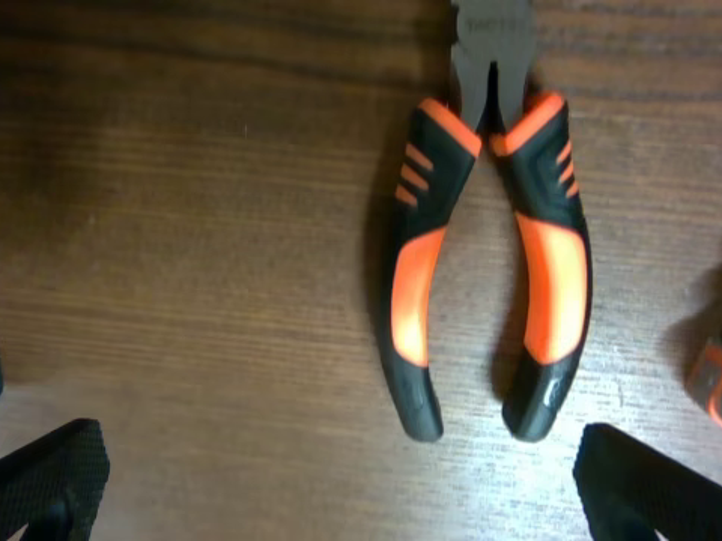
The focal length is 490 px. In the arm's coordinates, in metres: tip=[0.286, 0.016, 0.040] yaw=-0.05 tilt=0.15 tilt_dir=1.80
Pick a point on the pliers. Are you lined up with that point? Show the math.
Pliers: pixel (492, 50)
Going straight down, the gripper lands at: (348, 335)
Error right in the picture ≈ 0.033 m
Error up in the picture ≈ 0.077 m
Picture right, in the arm's axes = (cos(yaw), sin(yaw)) = (cos(-0.05), sin(-0.05)) = (0.999, -0.050)
Picture up, in the arm's axes = (-sin(yaw), cos(yaw)) = (0.050, 0.999)
Move = error right · picture right + error up · picture up = 0.033 · (0.999, -0.050) + 0.077 · (0.050, 0.999) = (0.037, 0.075) m
Goal = tip + move = (0.286, 0.016) + (0.037, 0.075) = (0.323, 0.091) m
Distance to move = √(0.037² + 0.075²) = 0.084 m
Lined up (within 0.02 m)? 0.084 ≥ 0.02, so no
